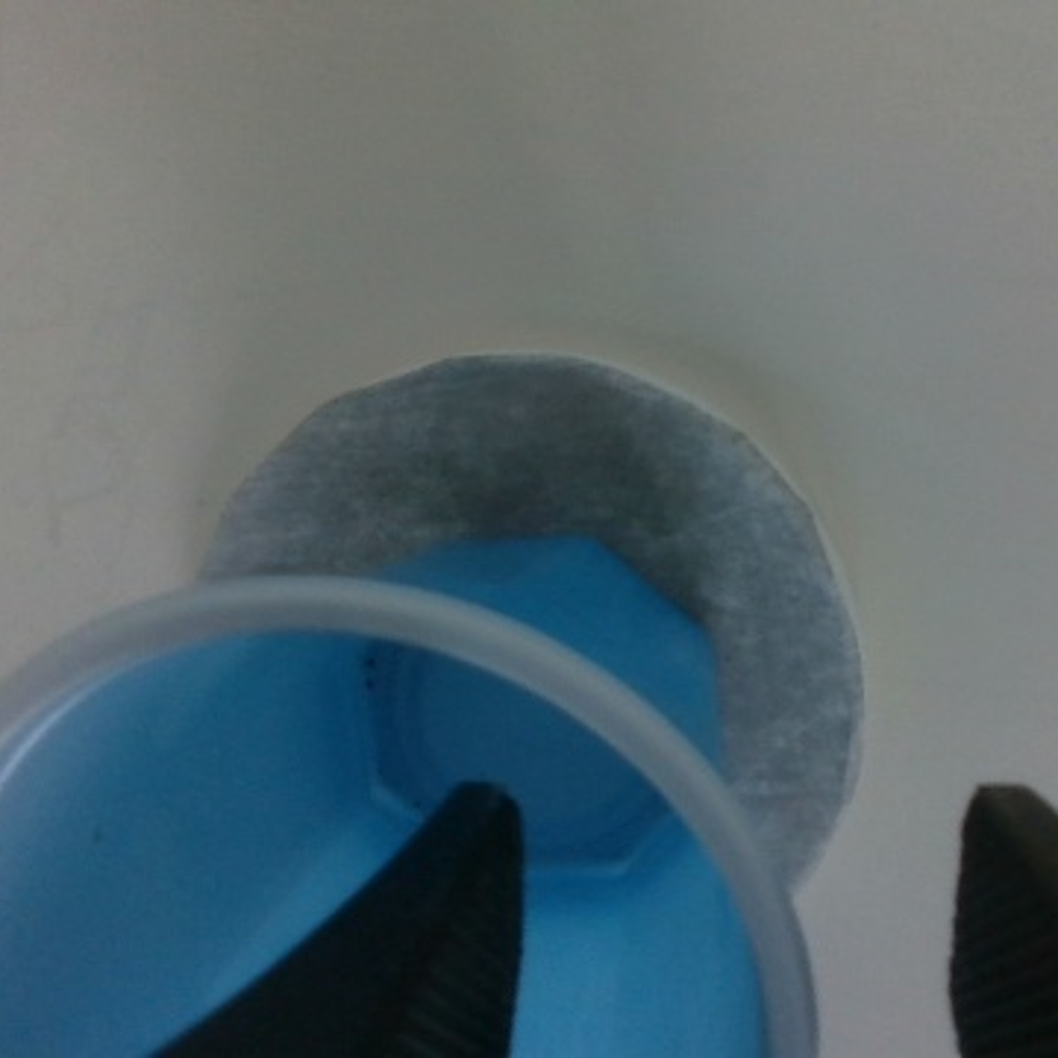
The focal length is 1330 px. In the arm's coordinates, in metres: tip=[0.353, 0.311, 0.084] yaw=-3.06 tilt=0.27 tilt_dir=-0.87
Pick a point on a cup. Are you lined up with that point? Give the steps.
Cup: pixel (166, 839)
Spot straight below the gripper: (781, 722)
Offset right in the picture ≈ -0.071 m
Offset up in the picture ≈ -0.010 m
Picture right, in the arm's axes = (cos(yaw), sin(yaw)) = (cos(-3.06), sin(-3.06)) = (-0.997, -0.082)
Picture up, in the arm's axes = (-sin(yaw), cos(yaw)) = (0.082, -0.997)
Move = offset right × picture right + offset up × picture up = -0.071 × (-0.997, -0.082) + (-0.010) × (0.082, -0.997) = (0.070, 0.016) m
Target = tip + move = (0.353, 0.311) + (0.070, 0.016) = (0.423, 0.327) m
Length of the move = √(0.070² + 0.016²) = 0.072 m
Lined up (within 0.02 m)? 0.072 ≥ 0.02, so no
